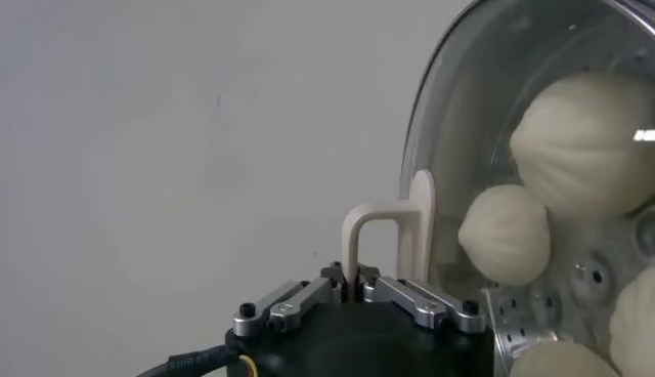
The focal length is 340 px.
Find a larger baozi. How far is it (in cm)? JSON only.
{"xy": [585, 165], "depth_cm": 15.6}
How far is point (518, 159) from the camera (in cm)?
18.4
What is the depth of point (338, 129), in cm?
48.2
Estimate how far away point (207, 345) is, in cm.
52.4
